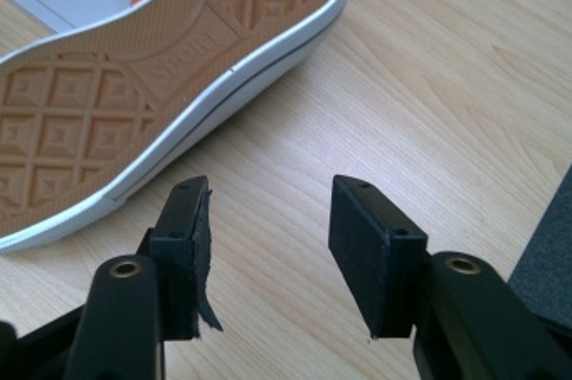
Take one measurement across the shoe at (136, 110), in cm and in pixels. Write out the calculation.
True span: about 7.7 cm
Edges: (97, 24), (162, 165)
Span in pixels = sqrt((162 - 97)^2 + (165 - 24)^2) = 155 px
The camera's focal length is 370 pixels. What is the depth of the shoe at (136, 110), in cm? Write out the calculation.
Distance from the camera = focal length * true span / span in pixels = 370 * 7.7 / 155 = 18.4 cm
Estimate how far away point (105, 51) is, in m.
0.177
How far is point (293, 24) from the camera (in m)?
0.173
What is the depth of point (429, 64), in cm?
25.3
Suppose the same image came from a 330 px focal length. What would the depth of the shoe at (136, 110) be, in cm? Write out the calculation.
Distance from the camera = focal length * true span / span in pixels = 330 * 7.7 / 155 = 16.4 cm
